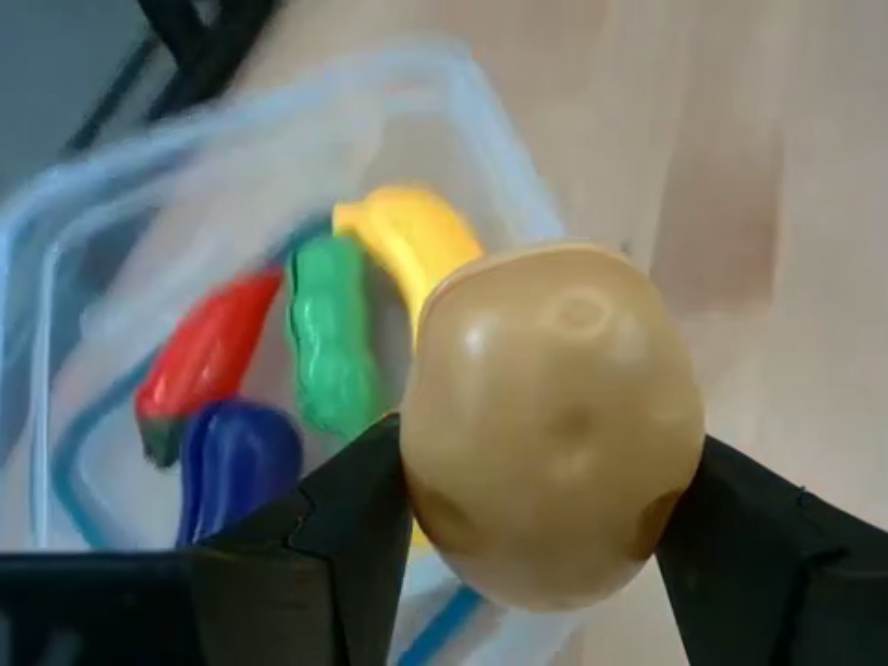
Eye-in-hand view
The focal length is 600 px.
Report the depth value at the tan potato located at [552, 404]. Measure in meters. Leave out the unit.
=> 0.074
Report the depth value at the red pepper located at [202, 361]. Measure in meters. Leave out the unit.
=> 0.207
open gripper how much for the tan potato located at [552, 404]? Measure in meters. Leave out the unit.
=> 0.041
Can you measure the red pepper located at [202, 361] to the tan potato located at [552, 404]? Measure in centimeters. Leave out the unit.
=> 16.9
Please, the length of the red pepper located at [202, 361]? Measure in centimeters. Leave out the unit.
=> 8.1
